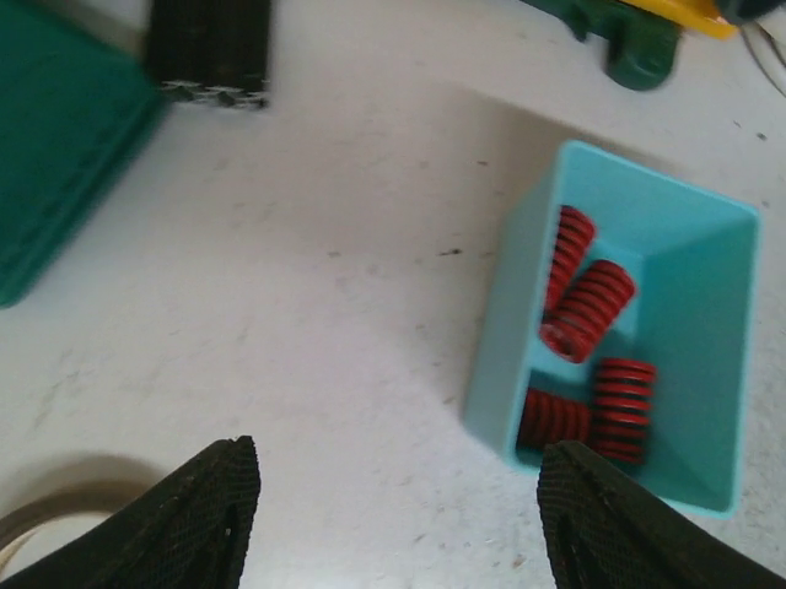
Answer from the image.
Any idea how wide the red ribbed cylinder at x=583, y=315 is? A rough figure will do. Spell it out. One inch
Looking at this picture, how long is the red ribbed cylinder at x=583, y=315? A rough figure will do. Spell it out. Two inches
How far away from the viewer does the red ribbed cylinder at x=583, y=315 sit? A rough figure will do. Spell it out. Ten inches
